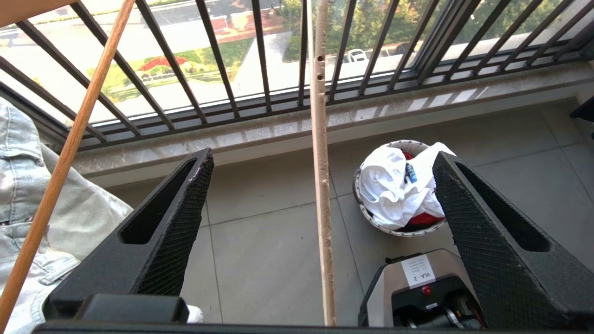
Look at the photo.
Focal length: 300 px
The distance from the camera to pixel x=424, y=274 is 106.0 cm.
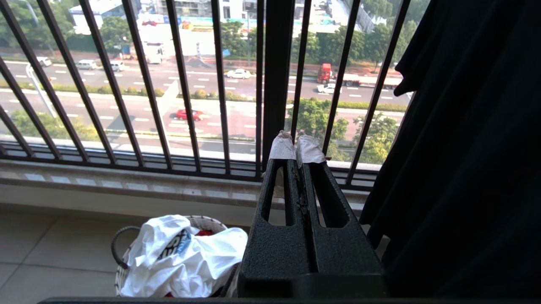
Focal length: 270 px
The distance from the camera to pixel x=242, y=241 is 88.1 cm.
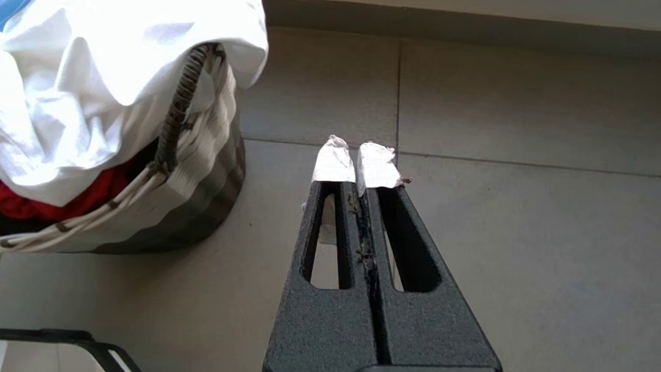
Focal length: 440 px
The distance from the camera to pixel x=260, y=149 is 73.1 cm.
